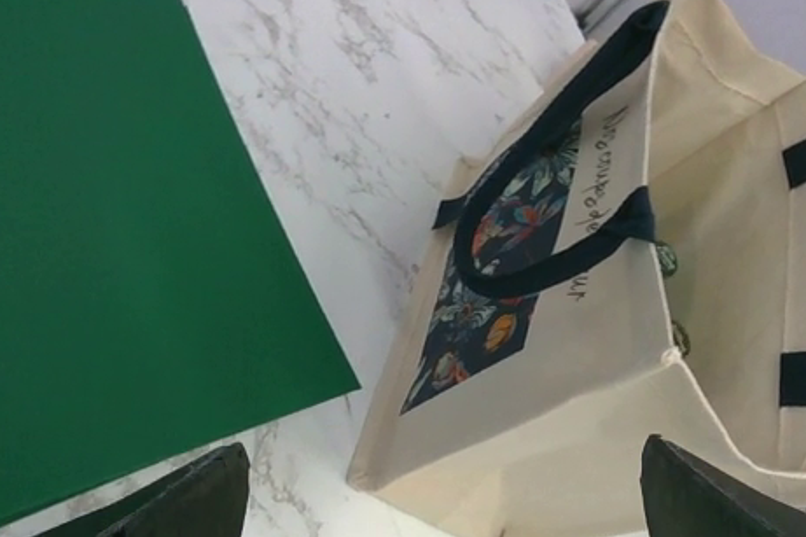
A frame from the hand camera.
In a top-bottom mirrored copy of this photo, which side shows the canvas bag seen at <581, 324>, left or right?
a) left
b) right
b) right
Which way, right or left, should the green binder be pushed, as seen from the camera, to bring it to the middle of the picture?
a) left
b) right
b) right
